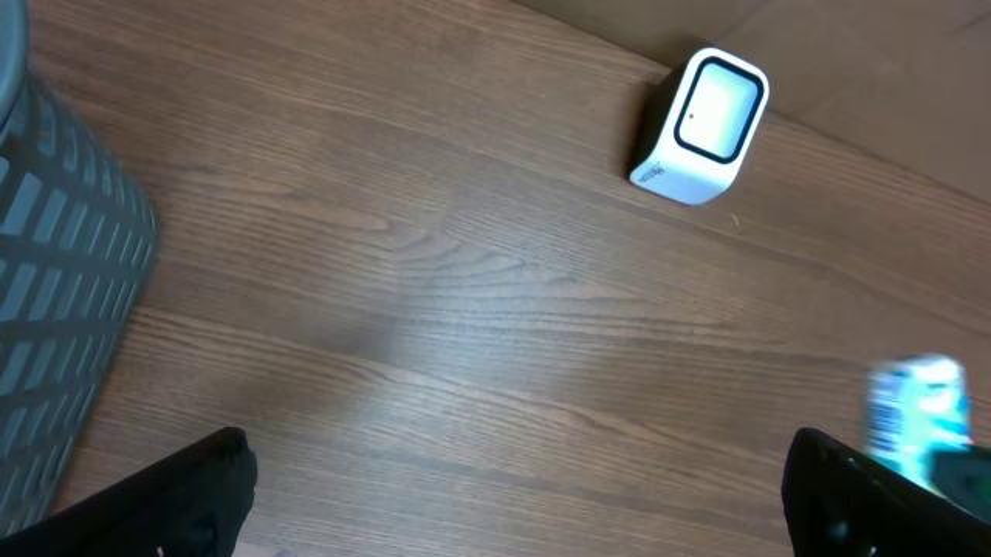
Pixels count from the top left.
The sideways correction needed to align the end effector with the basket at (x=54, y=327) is 23 cm to the left.
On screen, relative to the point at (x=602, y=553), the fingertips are higher.
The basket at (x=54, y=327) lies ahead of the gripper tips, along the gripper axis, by 15 cm.
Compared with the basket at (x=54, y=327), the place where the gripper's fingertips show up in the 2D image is lower.
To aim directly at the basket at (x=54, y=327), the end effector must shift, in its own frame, down.
